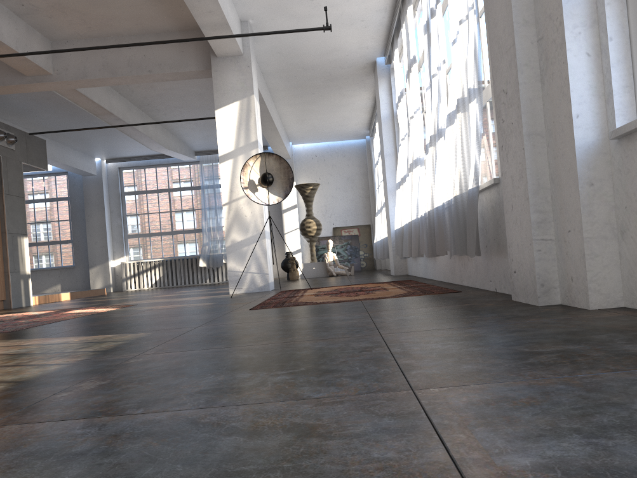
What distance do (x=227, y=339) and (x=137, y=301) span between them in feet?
19.6

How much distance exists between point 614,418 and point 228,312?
3.93m

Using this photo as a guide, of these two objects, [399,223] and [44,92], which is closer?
[399,223]

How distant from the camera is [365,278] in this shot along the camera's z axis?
31.9ft

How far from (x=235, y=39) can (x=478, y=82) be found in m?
4.51

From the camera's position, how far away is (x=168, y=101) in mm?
11974

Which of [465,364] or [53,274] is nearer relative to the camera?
[465,364]

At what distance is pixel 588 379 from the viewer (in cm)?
137

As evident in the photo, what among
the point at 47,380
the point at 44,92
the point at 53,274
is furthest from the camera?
the point at 53,274

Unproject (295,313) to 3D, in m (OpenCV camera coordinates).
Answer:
(-0.17, 0.54, 4.05)

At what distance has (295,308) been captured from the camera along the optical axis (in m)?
4.46

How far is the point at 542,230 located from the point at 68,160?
14581 millimetres

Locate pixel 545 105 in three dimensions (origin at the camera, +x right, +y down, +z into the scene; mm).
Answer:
(1273, -747, 3113)

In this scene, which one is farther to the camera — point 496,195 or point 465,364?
point 496,195

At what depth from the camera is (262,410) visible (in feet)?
4.50

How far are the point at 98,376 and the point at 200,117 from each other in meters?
11.9

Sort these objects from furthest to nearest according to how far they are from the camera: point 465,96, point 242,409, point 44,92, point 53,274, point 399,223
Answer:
1. point 53,274
2. point 44,92
3. point 399,223
4. point 465,96
5. point 242,409

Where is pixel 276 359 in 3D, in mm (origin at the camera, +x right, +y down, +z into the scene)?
(-156, 451, 2102)

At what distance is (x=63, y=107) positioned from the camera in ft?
38.9

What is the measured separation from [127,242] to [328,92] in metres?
8.56

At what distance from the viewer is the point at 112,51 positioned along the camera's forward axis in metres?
8.58

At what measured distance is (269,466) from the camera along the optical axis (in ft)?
3.22

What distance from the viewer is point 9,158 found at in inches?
415
